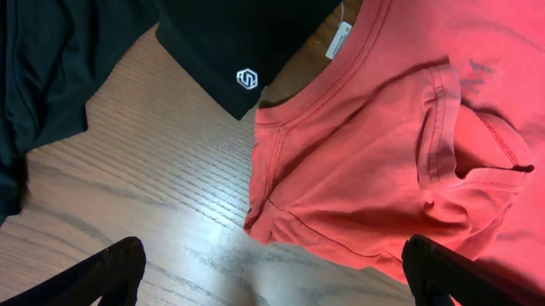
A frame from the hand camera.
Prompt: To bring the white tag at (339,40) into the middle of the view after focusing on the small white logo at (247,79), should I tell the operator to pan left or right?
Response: right

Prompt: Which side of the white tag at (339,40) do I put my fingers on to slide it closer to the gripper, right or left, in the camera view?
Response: right

